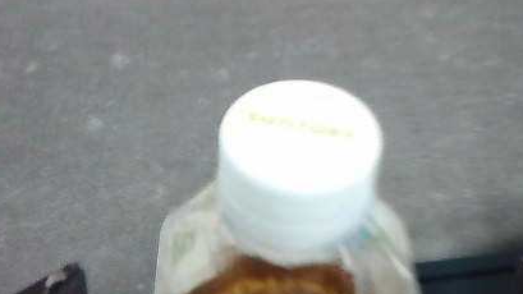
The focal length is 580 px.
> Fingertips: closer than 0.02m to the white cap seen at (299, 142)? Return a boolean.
false
